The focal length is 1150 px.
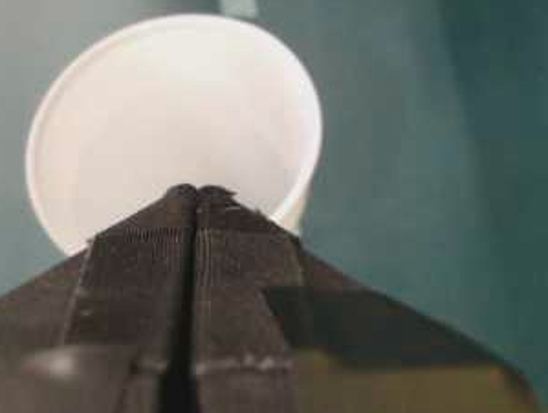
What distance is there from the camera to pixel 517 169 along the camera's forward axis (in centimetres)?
36.4

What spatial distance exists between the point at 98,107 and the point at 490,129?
5.02 inches

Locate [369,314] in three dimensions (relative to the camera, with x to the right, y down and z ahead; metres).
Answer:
(0.007, 0.008, 0.082)

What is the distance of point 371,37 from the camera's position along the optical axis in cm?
39.5

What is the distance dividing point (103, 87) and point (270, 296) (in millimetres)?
250

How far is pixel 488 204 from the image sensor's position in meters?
0.360

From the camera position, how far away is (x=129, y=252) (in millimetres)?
94

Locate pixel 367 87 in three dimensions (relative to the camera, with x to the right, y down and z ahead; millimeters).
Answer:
(31, -40, 386)

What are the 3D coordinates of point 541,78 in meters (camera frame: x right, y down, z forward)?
(0.088, -0.042, 0.379)

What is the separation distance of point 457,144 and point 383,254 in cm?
4.5

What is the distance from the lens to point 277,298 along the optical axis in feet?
0.276

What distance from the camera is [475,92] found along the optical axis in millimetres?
379

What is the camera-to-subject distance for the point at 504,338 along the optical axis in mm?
338

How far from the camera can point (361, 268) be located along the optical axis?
1.160 feet

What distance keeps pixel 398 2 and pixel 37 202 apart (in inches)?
6.49

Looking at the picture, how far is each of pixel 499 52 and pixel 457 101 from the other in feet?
0.079

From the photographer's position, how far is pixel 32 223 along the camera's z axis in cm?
37.6

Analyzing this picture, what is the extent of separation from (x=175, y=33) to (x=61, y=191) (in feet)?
0.176
